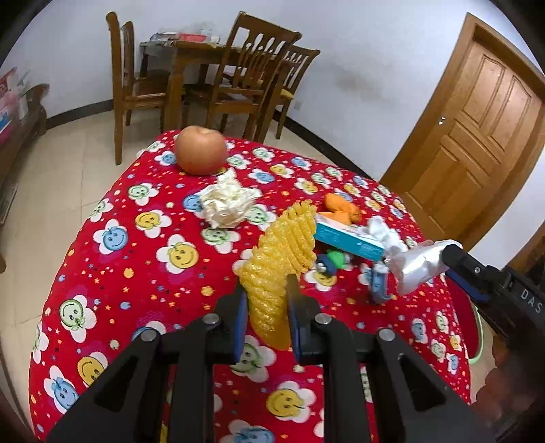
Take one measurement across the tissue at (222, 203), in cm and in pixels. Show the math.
Physical span ≈ 5.0 cm
Edges: (204, 218), (244, 187)
Span in the image = √((244 - 204)² + (218 - 187)²) = 51 px
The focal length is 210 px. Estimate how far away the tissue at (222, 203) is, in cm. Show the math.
Distance = focal length · physical span / span in the image = 210 · 5.0 / 51 = 20.6 cm
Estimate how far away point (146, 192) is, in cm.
21.8
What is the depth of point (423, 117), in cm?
109.7
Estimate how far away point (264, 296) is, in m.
0.098
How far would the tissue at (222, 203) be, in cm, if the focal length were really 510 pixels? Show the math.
Distance = focal length · physical span / span in the image = 510 · 5.0 / 51 = 50.0 cm
